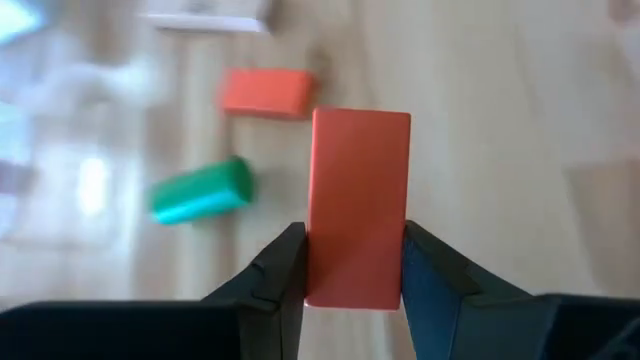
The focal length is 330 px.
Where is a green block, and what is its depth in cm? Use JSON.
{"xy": [212, 190], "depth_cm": 19.3}
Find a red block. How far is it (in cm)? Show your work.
Location: (361, 136)
Edges: (352, 307), (362, 110)
Apparent size = √((362 − 352)² + (307 − 110)²) = 197 px
True size ≈ 5.6 cm
Distance from the camera = focal length × true size ÷ apparent size = 330 × 5.6 ÷ 197 = 9.4 cm
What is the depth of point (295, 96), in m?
0.20
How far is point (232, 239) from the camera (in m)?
0.21
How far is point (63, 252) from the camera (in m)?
0.26
